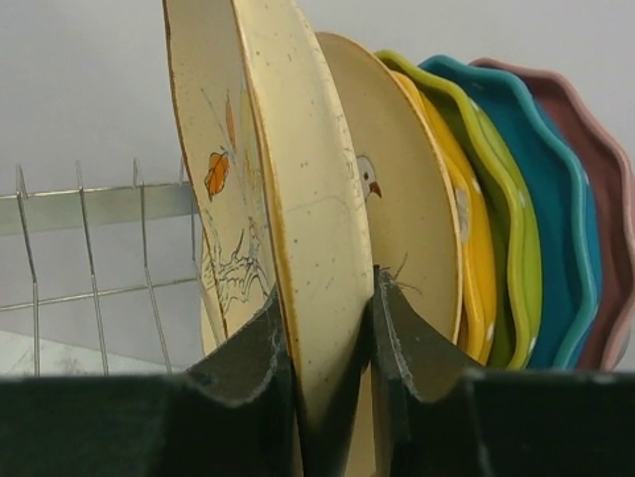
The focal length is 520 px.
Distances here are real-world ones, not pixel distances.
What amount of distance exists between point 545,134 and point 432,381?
0.527 feet

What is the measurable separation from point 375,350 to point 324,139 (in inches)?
1.68

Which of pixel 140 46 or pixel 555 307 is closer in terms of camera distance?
pixel 555 307

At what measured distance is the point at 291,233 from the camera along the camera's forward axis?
0.099 metres

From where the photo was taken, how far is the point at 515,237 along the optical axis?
0.574 ft

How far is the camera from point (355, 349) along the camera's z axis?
11.1 cm

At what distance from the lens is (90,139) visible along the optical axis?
45.1 centimetres

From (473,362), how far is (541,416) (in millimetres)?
52

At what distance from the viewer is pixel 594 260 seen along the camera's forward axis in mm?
196

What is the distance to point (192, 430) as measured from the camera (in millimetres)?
41

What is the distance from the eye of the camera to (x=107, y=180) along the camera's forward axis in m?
0.478

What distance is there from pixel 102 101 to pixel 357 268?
385 mm

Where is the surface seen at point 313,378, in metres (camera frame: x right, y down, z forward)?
(-0.001, 0.027, 0.100)

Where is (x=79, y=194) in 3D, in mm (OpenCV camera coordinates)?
(-129, -24, 286)

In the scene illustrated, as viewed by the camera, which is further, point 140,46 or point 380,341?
point 140,46

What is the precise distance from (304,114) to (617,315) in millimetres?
175

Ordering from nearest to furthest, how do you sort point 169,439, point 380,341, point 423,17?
point 169,439, point 380,341, point 423,17

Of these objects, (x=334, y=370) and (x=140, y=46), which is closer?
(x=334, y=370)

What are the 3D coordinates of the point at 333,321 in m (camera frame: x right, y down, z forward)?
(0.003, 0.017, 0.105)

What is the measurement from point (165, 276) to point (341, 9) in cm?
32.9

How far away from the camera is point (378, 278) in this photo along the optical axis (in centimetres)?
13.2

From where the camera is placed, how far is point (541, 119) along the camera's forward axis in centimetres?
20.5

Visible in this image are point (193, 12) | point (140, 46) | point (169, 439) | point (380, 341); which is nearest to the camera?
point (169, 439)
